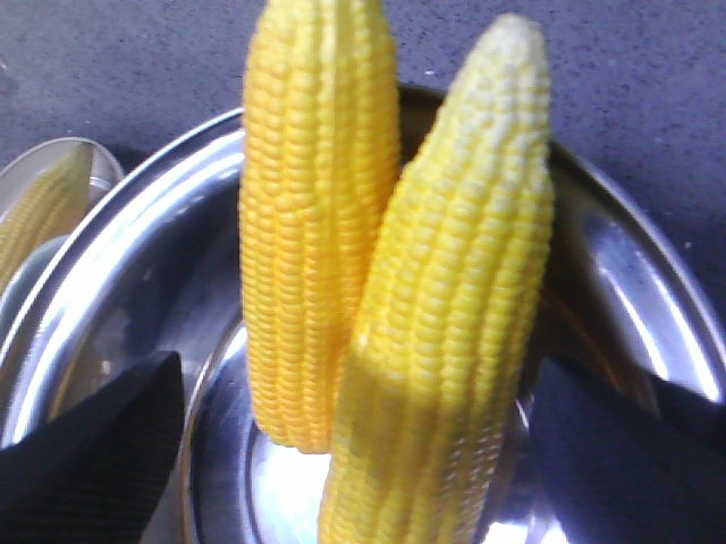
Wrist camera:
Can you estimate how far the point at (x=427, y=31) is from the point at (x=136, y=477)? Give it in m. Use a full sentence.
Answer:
Taking depth into account, the point at (x=136, y=477) and the point at (x=427, y=31) are 0.327 m apart.
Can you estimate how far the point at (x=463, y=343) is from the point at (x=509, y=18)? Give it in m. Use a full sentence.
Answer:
Taking depth into account, the point at (x=509, y=18) and the point at (x=463, y=343) are 0.079 m apart.
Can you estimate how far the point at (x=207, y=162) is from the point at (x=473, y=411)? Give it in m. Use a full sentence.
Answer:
Taking depth into account, the point at (x=473, y=411) and the point at (x=207, y=162) are 0.131 m apart.
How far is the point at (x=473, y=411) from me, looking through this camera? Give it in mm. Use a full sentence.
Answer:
From where the picture was taken, the point at (x=473, y=411) is about 149 mm away.
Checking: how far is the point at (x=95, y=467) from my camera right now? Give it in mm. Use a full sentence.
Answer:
The point at (x=95, y=467) sits 83 mm from the camera.
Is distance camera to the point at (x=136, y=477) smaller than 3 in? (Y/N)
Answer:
N.
